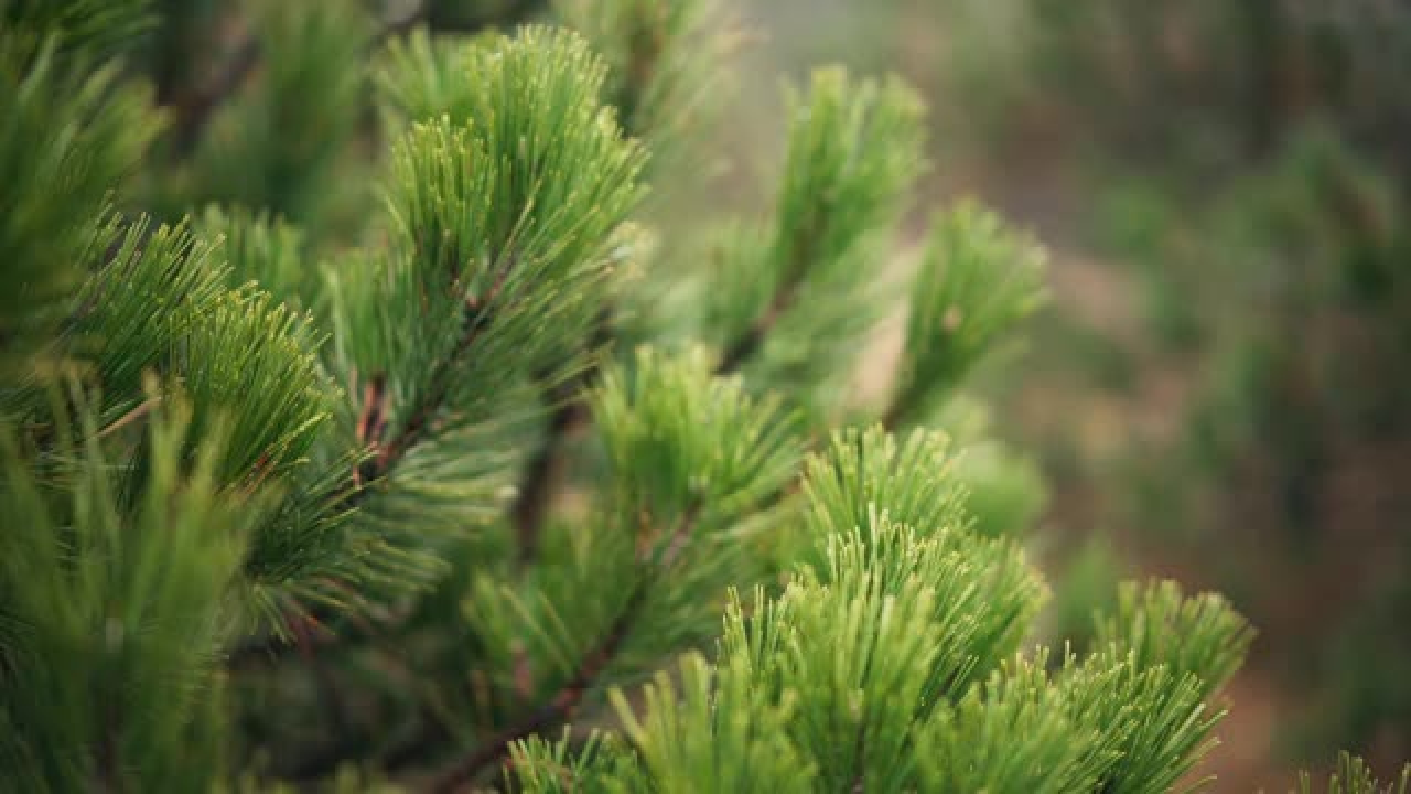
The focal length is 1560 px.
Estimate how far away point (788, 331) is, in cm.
83.5
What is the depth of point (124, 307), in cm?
57.1
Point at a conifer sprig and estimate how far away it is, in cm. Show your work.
Pixel: (962, 305)
Opposite edges: (894, 426), (1002, 221)
Span in pixels = √((1002 - 894)² + (426 - 221)²) = 232 px
Physical span ≈ 12.0 cm
Distance from the camera = focal length × physical span / span in pixels = 1560 × 12.0 / 232 = 80.7 cm
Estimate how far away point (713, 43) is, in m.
0.801
